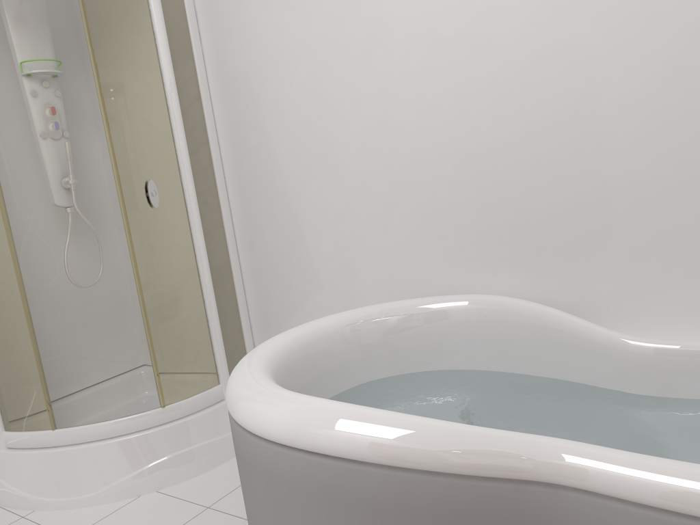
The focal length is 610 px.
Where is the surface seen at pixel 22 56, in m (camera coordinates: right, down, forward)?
(-1.40, -0.88, 2.60)

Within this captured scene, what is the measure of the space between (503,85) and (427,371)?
922 mm

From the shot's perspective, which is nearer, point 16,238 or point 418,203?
point 418,203

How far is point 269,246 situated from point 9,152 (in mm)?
1276

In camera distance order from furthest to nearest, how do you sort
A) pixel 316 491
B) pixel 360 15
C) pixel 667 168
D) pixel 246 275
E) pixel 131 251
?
pixel 246 275 → pixel 131 251 → pixel 360 15 → pixel 667 168 → pixel 316 491

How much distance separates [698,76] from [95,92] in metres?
2.63

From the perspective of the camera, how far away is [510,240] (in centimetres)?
194

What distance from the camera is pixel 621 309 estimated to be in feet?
5.85

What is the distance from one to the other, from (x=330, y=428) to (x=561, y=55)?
126 cm

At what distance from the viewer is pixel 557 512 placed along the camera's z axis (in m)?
1.05

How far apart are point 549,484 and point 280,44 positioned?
1846 mm

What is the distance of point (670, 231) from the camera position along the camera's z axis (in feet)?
5.47

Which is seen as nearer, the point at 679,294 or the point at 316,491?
the point at 316,491

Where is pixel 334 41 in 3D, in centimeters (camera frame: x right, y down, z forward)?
(-5, -79, 216)

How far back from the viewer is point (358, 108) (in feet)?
7.10

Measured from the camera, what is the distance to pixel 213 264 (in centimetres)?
252

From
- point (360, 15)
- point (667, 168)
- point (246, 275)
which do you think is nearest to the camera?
point (667, 168)

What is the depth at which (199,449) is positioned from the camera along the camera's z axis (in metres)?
2.41

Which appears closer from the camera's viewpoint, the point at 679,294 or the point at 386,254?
the point at 679,294

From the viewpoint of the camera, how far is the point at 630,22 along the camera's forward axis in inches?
63.8

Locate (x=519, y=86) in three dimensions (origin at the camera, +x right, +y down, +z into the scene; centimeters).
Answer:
(51, -53, 182)

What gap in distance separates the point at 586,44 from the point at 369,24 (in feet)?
2.41

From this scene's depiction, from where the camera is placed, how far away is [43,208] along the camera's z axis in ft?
9.31
